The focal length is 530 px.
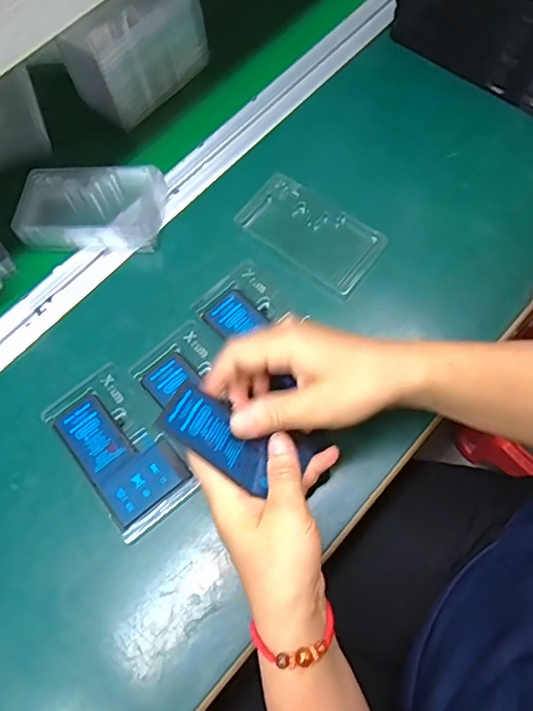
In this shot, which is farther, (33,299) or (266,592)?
(33,299)

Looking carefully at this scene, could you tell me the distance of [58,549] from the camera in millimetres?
401

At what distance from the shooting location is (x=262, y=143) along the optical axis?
54.9cm

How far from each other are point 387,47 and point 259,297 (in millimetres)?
329

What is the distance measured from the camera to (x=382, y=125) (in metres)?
0.539

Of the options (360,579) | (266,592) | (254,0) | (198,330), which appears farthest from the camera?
(254,0)

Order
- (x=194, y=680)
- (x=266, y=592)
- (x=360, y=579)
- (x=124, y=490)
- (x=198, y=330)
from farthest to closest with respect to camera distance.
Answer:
(x=360, y=579) > (x=198, y=330) > (x=124, y=490) > (x=194, y=680) > (x=266, y=592)

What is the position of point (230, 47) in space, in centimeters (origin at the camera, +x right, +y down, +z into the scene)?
(-6.8, -57.4, 98.5)

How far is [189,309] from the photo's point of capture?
452 mm

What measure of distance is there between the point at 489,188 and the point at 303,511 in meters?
0.368

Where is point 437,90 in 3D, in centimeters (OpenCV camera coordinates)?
(17.8, -27.7, 55.1)

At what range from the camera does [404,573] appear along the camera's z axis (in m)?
0.499

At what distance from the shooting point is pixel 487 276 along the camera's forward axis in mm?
471

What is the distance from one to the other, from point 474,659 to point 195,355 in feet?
0.953

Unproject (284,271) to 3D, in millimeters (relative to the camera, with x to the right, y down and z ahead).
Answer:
(16, -74, 466)

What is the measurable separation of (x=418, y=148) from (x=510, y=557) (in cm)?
38.3

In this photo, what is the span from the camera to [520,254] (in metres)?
0.481

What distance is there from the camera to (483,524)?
50.5 centimetres

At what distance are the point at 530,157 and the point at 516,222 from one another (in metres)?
0.073

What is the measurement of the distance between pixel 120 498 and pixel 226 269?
0.211 metres

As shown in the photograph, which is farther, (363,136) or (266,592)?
(363,136)

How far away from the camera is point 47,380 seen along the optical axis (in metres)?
0.447
